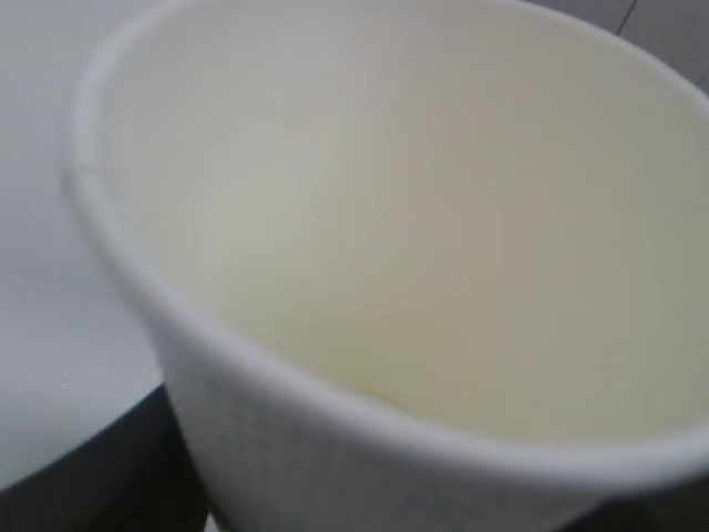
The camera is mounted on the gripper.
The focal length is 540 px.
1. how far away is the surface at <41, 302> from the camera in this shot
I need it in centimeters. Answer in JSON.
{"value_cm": 24.0}
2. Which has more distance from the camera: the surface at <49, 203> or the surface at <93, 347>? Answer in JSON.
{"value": "surface at <49, 203>"}
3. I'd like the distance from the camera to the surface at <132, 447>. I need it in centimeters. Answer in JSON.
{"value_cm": 7.4}
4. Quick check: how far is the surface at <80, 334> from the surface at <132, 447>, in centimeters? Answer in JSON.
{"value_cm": 18.2}
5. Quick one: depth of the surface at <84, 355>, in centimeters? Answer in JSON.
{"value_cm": 22.8}
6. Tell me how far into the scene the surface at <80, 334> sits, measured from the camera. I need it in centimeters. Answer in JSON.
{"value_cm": 23.4}
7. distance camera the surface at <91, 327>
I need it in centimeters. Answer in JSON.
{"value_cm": 23.8}
